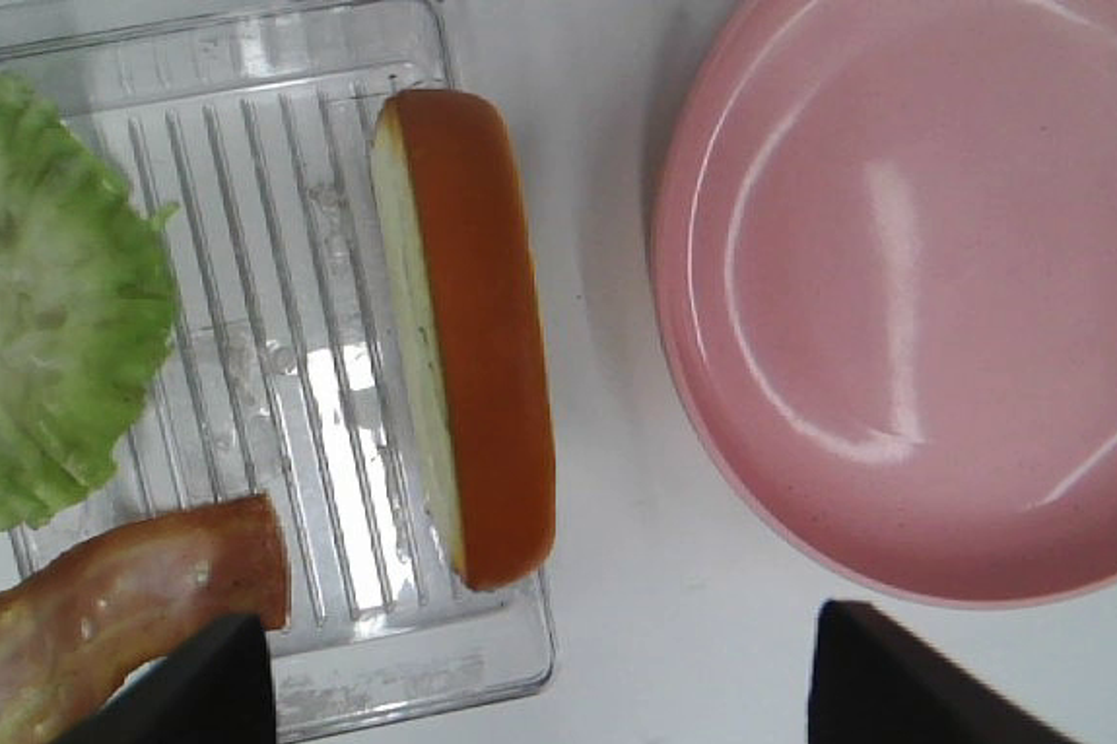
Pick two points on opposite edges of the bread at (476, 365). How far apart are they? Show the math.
Physical size ~ 9.3 cm
Edge pixels: (431, 89), (512, 582)
Size in pixels = sqrt((512 - 431)**2 + (582 - 89)**2) = 500 px
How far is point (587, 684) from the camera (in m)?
0.316
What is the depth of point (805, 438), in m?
0.306
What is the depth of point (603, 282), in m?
0.301
